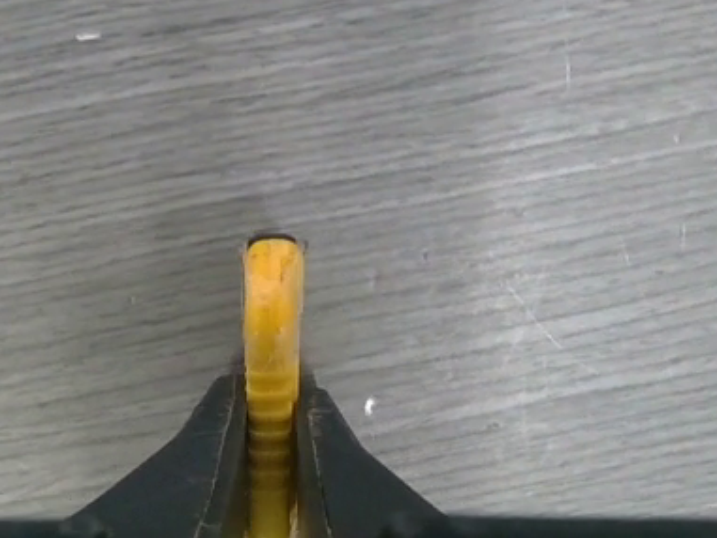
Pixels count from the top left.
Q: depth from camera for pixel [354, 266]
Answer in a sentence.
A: The camera is 15 centimeters from pixel [354, 266].
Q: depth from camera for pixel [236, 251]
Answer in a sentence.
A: The camera is 15 centimeters from pixel [236, 251].
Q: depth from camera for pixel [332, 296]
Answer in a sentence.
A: The camera is 15 centimeters from pixel [332, 296].
